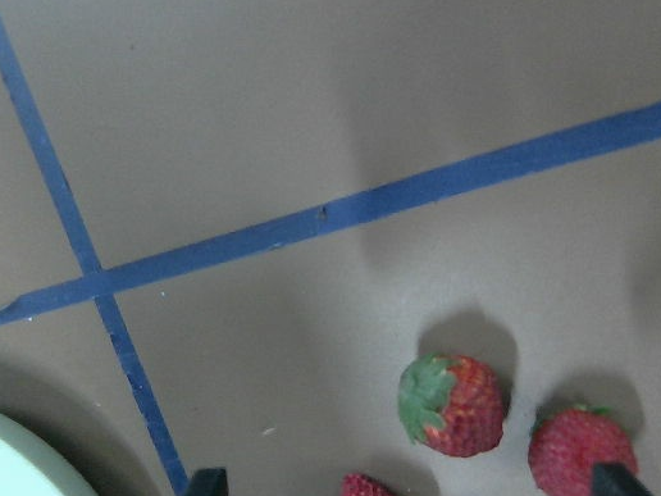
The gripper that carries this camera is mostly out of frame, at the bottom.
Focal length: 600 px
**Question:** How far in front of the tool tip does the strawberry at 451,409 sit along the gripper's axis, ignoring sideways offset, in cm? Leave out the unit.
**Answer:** 2.2

